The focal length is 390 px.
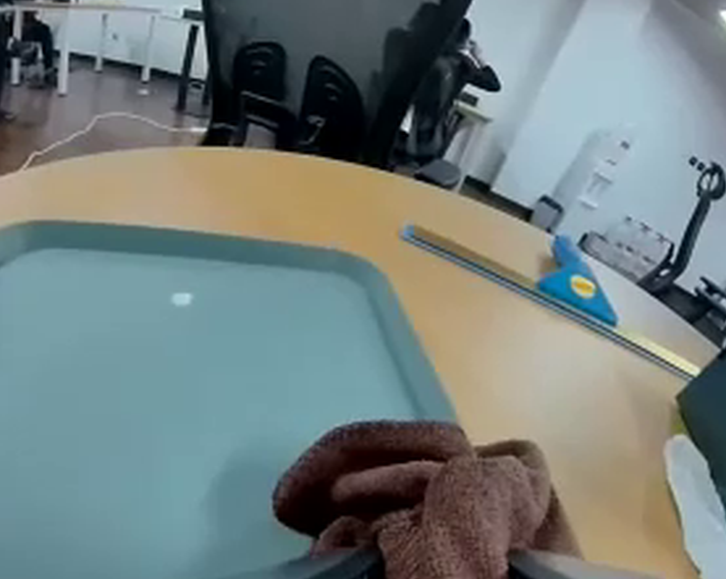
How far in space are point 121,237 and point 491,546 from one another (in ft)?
0.808

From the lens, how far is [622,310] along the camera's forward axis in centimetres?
39.8

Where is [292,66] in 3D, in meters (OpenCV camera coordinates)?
(-0.144, -0.424, 0.739)

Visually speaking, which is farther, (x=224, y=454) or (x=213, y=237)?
(x=213, y=237)

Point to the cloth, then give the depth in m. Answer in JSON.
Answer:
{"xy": [407, 475], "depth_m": 0.106}

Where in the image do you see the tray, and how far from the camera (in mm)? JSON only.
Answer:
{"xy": [119, 386], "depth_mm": 156}

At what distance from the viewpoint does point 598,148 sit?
3.354m

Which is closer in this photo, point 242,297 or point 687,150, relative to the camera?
point 242,297

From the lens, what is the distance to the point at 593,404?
234mm

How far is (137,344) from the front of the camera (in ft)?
0.583

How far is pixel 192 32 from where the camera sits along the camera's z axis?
306.0cm

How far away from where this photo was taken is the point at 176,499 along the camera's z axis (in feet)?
0.409

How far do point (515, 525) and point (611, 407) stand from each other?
20.5 centimetres

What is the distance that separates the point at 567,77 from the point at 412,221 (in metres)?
3.914

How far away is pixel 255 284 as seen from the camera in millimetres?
241

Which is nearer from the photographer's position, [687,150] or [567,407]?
[567,407]

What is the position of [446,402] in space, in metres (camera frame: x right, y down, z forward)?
(0.039, 0.053, 0.178)

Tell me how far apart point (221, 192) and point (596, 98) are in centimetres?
411.3

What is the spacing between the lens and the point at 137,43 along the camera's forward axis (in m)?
3.727
